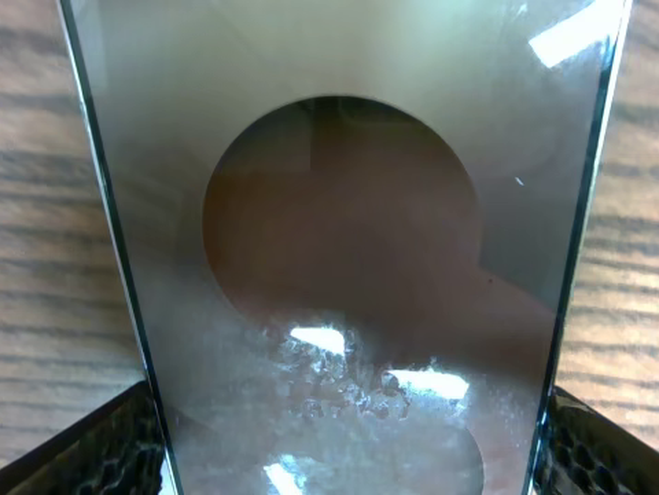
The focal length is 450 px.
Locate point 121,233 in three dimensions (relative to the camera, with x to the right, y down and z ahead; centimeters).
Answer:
(-3.6, -0.2, 7.9)

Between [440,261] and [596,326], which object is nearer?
[440,261]

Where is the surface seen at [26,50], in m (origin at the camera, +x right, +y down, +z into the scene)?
(-0.048, -0.032, 0.074)

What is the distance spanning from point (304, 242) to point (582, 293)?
6.6cm

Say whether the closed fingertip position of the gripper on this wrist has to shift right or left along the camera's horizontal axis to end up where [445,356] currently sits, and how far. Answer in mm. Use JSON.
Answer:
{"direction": "right", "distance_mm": 17}

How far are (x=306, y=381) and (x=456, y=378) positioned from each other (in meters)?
0.028

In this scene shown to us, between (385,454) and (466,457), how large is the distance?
0.016 metres

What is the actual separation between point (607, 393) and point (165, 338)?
0.107m

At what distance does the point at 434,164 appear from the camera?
6.9 centimetres

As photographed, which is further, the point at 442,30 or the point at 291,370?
the point at 291,370

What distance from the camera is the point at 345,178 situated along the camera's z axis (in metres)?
0.071

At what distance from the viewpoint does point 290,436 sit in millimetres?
90

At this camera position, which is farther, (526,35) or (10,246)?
(10,246)

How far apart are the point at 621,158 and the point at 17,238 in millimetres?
118

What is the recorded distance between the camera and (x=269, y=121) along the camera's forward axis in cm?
6.9

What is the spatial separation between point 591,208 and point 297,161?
0.062 m

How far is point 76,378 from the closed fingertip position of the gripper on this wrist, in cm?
5.9

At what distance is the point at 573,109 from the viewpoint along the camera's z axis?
0.066m

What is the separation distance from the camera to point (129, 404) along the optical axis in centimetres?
8.3

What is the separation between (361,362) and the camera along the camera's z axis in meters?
0.082

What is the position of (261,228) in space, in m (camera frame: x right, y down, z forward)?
(-0.011, -0.003, 0.075)

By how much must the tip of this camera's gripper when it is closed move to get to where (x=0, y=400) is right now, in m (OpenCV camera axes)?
(-0.075, -0.001, 0.004)

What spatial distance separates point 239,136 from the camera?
0.071 meters

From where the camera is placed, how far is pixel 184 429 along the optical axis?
93 mm
